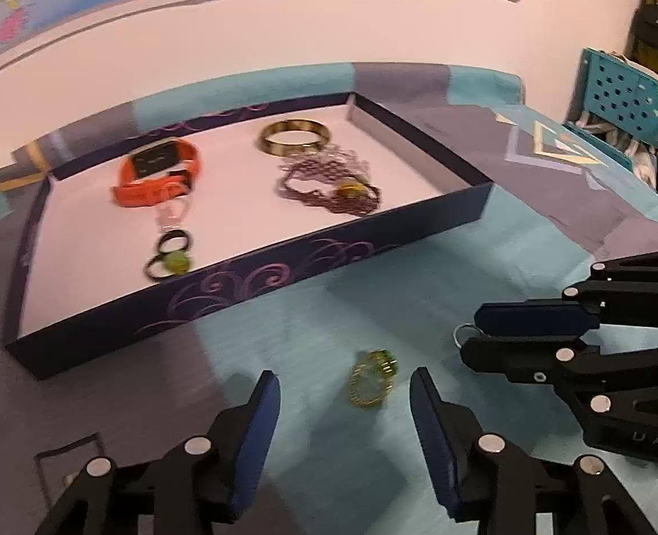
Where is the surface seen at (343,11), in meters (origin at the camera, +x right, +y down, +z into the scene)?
(0.013, -0.308, 0.336)

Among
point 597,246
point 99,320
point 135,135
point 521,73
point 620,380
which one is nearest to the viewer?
point 620,380

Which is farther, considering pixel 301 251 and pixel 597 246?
pixel 597 246

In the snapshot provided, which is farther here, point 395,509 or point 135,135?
point 135,135

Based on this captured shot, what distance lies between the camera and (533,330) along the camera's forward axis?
0.139 m

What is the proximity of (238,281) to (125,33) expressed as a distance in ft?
0.979

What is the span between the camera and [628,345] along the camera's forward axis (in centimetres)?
15.4

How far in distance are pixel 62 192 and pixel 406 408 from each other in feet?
1.002

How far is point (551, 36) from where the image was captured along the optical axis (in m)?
0.498

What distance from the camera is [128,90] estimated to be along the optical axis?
0.926 feet

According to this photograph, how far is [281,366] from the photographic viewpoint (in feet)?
0.485

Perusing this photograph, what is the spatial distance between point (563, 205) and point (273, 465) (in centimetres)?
30.0

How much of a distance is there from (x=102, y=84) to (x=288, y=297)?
0.994 feet

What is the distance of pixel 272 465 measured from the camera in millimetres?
117

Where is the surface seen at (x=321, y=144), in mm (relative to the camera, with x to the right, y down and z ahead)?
(-7, -102, 276)

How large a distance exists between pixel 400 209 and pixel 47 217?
0.855ft

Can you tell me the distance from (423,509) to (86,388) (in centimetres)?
15.8

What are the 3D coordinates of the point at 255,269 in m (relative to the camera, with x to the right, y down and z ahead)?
(-0.034, 0.001, 0.159)

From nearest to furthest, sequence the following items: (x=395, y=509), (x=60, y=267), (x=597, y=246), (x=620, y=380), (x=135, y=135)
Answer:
1. (x=620, y=380)
2. (x=395, y=509)
3. (x=60, y=267)
4. (x=597, y=246)
5. (x=135, y=135)

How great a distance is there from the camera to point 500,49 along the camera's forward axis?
0.471 meters

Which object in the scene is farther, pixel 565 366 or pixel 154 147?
pixel 154 147

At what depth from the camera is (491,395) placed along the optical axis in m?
0.138

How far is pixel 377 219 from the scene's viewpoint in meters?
0.177
